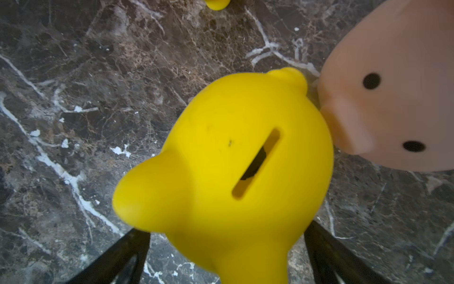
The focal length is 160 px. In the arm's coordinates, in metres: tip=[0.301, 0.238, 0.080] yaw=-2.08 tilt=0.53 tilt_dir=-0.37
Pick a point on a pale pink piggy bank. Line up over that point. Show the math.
Pale pink piggy bank: at (386, 90)
Where the gripper would land: (232, 198)
Gap right in the image ≈ 0.080 m
Gap up in the image ≈ 0.074 m
Image right, in the arm's axes = (cos(yaw), sin(yaw)) = (cos(-2.08), sin(-2.08)) = (-0.487, -0.873)
Image up, in the arm's axes = (-sin(yaw), cos(yaw)) = (0.873, -0.487)
Move = gap right · image right + gap up · image up = 0.080 · (-0.487, -0.873) + 0.074 · (0.873, -0.487) = (0.026, -0.106) m
Goal = tip + move = (0.301, 0.238) + (0.026, -0.106) = (0.327, 0.132) m
Distance to move = √(0.026² + (-0.106)²) = 0.109 m
Lined up already (within 0.02 m)? 0.109 ≥ 0.02, so no
